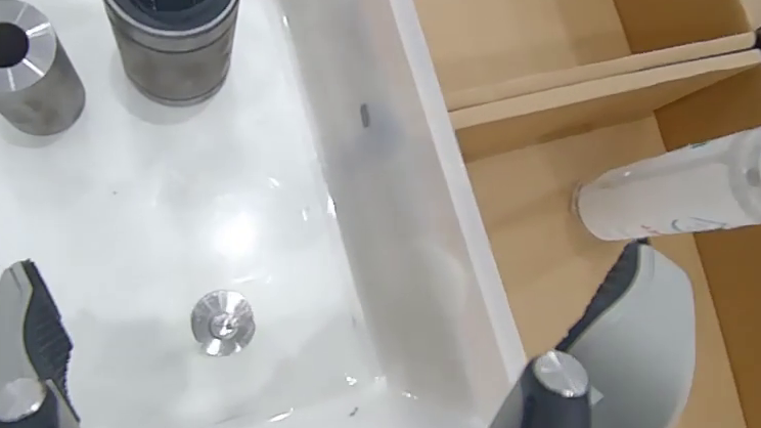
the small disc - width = 1 in
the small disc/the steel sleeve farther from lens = the small disc
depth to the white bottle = 7 in
